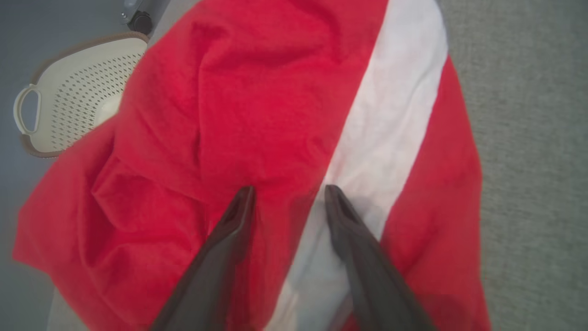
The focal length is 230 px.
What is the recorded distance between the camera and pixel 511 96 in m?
0.11

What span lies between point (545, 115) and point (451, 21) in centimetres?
7.2

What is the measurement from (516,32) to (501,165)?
85 mm

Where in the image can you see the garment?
[257,105]

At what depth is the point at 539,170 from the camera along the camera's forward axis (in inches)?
4.03

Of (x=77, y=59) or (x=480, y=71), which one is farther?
(x=77, y=59)

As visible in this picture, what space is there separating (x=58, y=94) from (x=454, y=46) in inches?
29.55

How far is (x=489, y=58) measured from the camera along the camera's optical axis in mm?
119

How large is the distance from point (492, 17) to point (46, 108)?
77.7 centimetres

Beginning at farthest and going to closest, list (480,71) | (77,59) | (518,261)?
(77,59) > (480,71) > (518,261)

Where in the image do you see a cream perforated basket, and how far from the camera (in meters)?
[69, 100], 0.517 meters

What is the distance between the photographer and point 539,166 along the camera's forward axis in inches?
4.05

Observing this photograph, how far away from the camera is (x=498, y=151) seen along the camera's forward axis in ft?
0.35

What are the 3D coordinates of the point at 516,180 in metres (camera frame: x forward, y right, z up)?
(0.103, 0.106, -0.002)

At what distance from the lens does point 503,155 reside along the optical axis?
10.6cm

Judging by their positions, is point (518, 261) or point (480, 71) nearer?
point (518, 261)

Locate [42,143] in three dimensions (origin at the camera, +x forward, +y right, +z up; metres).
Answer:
(0.466, -0.550, 0.073)

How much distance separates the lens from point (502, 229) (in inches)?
3.90

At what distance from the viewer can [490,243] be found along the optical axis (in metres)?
0.10
